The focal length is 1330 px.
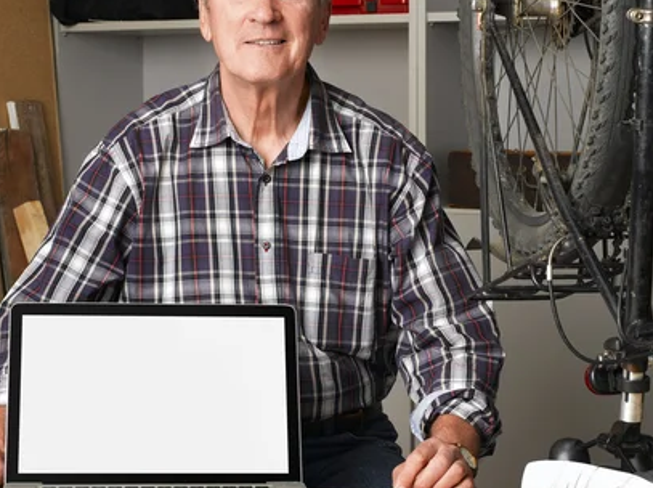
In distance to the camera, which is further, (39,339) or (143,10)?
(143,10)

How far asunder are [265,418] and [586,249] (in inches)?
14.4

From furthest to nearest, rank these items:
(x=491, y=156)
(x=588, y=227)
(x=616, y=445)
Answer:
(x=491, y=156), (x=588, y=227), (x=616, y=445)

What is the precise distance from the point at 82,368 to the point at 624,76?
2.02ft

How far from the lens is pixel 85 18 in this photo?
3.37 metres

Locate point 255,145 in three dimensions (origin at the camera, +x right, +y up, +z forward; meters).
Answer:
(-0.10, 0.14, 1.86)

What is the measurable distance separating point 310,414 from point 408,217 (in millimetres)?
300

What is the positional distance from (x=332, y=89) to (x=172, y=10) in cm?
144

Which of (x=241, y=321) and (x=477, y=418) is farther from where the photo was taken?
(x=477, y=418)

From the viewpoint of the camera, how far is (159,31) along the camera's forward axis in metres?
3.46

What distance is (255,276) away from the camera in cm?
183

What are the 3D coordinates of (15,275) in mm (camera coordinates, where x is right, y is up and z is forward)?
(-740, -74, 3187)

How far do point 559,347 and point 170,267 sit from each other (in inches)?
51.8

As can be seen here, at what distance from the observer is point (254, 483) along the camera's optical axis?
132cm

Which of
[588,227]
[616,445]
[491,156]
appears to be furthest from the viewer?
[491,156]

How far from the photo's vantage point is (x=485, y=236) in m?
1.54

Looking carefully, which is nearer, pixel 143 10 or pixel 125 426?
pixel 125 426

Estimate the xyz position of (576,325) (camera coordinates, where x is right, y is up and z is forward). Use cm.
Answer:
(54, -18, 288)

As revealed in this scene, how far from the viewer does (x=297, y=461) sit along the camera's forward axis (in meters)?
1.34

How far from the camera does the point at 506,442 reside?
9.93ft

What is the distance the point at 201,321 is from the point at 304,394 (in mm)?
452

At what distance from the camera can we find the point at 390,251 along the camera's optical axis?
184cm

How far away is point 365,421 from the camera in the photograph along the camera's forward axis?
187cm
